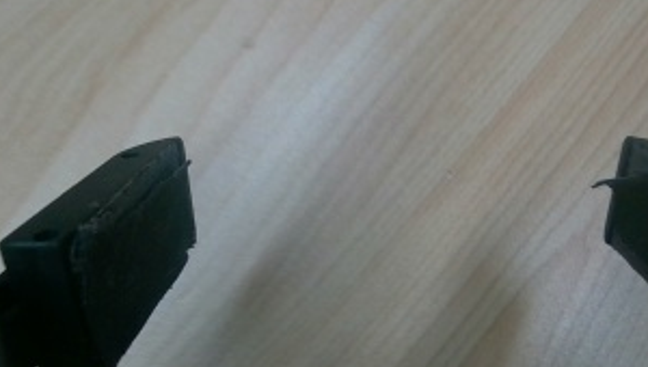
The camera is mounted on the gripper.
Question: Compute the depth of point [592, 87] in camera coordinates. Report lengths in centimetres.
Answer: 13.7 centimeters

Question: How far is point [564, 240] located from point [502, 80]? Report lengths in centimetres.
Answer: 5.2 centimeters

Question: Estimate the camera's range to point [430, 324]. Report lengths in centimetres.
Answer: 11.5 centimeters

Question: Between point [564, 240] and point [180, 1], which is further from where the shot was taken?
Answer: Point [180, 1]

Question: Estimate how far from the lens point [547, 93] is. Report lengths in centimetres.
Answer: 13.7 centimeters

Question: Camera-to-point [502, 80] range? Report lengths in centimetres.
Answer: 13.9 centimeters

